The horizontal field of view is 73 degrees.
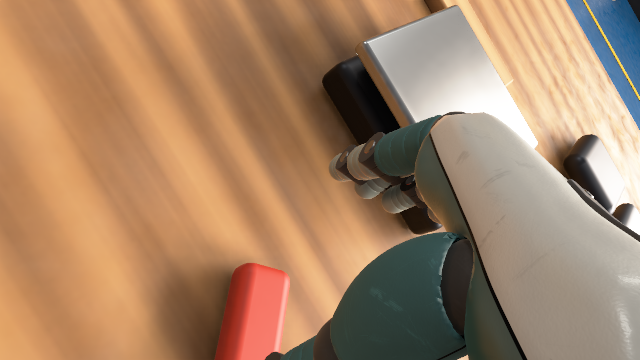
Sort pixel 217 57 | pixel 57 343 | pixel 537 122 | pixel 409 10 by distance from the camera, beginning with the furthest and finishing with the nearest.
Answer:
1. pixel 537 122
2. pixel 409 10
3. pixel 217 57
4. pixel 57 343

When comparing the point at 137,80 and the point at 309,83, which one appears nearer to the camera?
the point at 137,80

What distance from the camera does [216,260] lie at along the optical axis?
23.8 cm

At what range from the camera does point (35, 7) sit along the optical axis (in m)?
0.224

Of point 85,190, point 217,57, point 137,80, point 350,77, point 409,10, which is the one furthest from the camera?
point 409,10

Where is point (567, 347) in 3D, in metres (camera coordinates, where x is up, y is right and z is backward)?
(-0.026, 0.038, -0.067)

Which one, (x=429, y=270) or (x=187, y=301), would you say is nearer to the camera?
(x=429, y=270)

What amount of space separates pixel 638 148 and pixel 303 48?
618 millimetres

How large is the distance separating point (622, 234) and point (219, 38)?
0.847 ft

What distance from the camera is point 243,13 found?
30.3 cm

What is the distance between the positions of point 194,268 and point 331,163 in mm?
91

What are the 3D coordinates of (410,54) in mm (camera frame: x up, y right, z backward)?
(88, 63, -304)

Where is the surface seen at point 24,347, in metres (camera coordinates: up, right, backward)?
(-0.069, -0.122, -0.180)

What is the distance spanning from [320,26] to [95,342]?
10.42 inches

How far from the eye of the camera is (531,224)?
8.5 cm

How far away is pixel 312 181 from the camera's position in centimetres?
29.2

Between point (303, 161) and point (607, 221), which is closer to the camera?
point (607, 221)

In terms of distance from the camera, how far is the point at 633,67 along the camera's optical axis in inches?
137.77

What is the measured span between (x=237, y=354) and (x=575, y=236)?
170mm

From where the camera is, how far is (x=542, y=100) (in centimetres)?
53.3

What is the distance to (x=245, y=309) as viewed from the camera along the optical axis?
216 mm

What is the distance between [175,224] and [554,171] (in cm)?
18.5

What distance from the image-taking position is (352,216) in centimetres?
30.3
